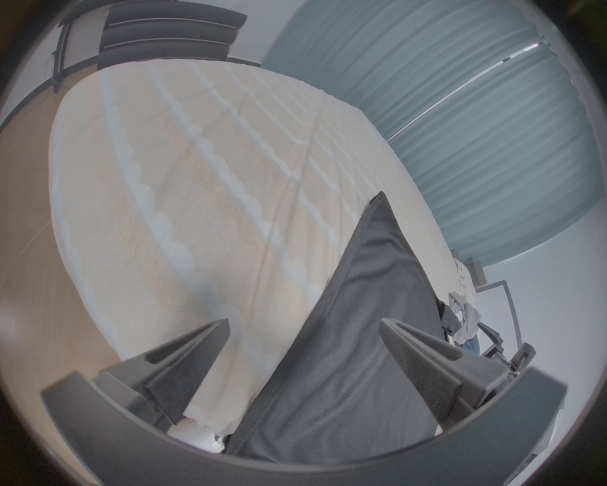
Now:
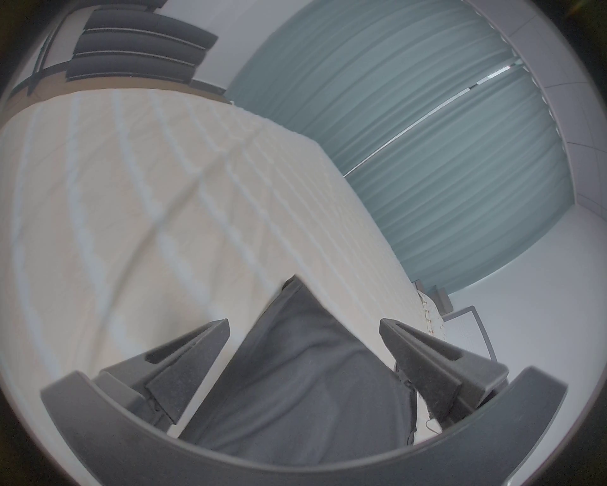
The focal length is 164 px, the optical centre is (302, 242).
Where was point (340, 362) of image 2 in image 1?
[405, 262]
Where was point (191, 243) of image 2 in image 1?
[322, 165]
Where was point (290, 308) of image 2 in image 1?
[377, 213]
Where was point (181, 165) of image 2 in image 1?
[298, 120]
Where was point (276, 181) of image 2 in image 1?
[348, 139]
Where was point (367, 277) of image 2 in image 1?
[414, 222]
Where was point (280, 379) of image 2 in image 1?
[378, 252]
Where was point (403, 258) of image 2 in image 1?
[442, 225]
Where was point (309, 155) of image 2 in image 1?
[358, 121]
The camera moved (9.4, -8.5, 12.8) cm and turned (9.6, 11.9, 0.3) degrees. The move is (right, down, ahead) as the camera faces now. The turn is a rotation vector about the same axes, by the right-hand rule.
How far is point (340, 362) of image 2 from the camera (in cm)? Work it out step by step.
Same point in image 1: (405, 262)
Lens distortion: too large to triangulate
Depth by eye ≈ 21.0 cm
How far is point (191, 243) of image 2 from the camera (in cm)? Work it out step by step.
Same point in image 1: (322, 165)
Lens distortion: too large to triangulate
Depth by eye ≈ 15.1 cm
